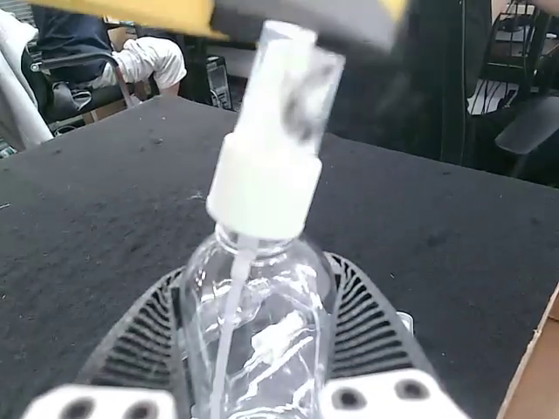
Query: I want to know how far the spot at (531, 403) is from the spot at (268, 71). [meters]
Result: 0.250 m
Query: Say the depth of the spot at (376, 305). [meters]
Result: 0.103 m
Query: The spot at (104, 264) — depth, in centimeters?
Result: 33.3 cm
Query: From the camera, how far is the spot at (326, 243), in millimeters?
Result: 334 mm
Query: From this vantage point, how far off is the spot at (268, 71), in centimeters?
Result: 8.5 cm
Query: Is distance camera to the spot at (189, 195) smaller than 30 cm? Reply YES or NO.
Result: NO
